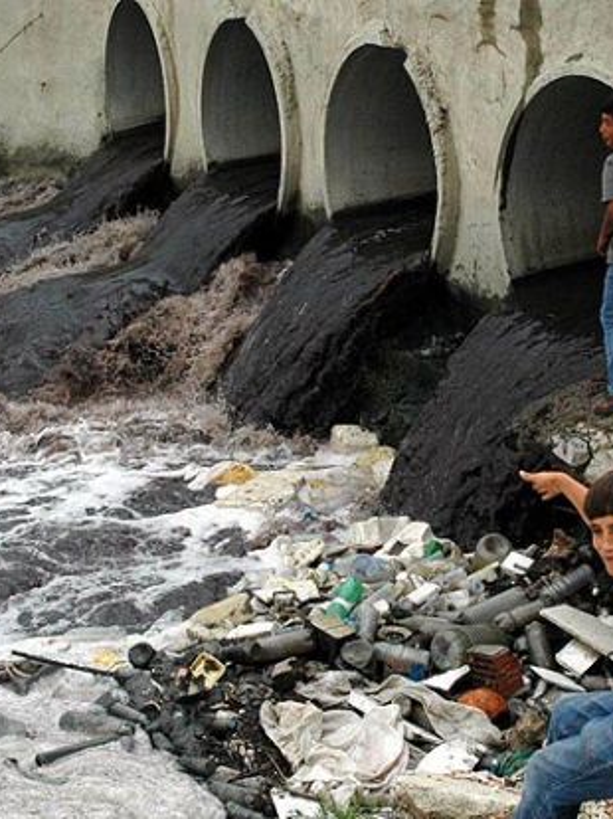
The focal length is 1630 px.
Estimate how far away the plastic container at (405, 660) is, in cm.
710.9
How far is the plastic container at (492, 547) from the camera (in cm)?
829.7
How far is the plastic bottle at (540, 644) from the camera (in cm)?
709.8
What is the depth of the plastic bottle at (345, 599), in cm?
793.4
